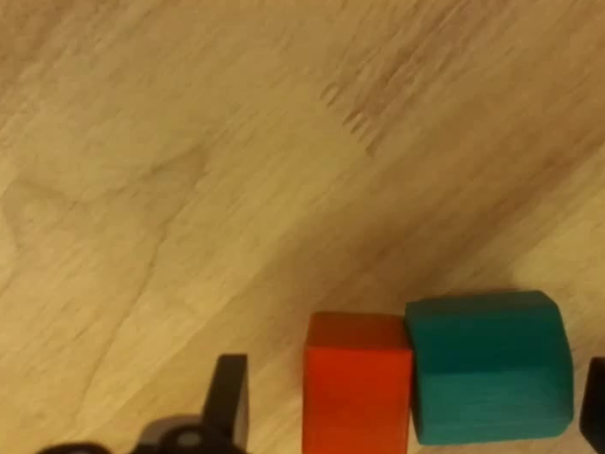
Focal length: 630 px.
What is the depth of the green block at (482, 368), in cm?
15.2
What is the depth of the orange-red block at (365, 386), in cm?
16.0
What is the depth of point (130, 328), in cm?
19.8
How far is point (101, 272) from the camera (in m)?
0.194
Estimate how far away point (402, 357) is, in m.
0.158
